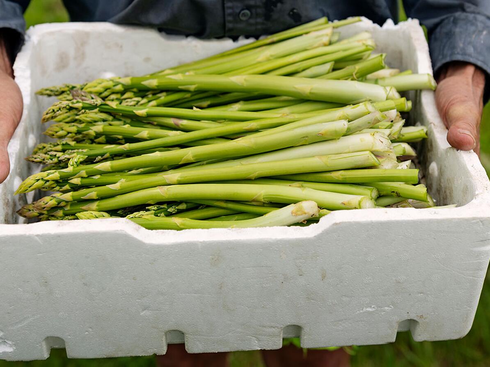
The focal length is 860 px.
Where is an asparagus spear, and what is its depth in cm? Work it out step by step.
Pixel: (221, 176)
Endpoints: (40, 203), (373, 157)
Apparent size = √((373 - 40)² + (203 - 157)²) = 336 px
Real size ≈ 22.6 cm
Distance = focal length × real size / apparent size = 860 × 22.6 / 336 = 57.8 cm
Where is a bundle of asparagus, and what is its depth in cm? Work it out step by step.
Pixel: (237, 138)
Endpoints: (28, 159), (434, 88)
Apparent size = √((434 - 28)² + (159 - 88)²) = 412 px
Real size ≈ 28.8 cm
Distance = focal length × real size / apparent size = 860 × 28.8 / 412 = 60.1 cm
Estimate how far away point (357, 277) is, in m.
0.538
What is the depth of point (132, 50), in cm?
71.9
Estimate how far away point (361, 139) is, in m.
0.581
